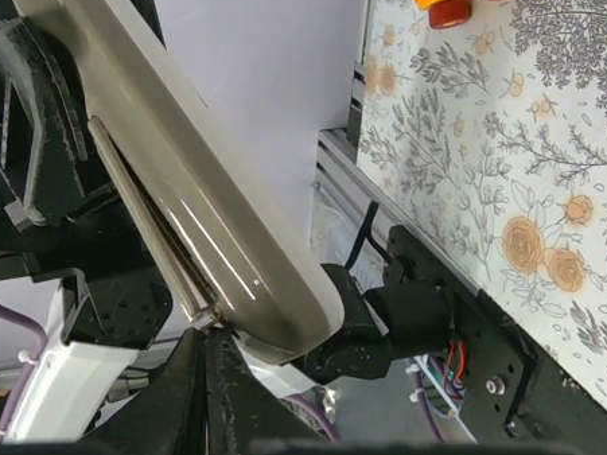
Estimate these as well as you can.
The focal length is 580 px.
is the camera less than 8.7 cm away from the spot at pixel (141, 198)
No
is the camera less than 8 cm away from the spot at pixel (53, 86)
No
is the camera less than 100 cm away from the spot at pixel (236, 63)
Yes
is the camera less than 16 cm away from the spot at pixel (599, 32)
No
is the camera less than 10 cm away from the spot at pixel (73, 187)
No
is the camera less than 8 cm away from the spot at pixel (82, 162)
No
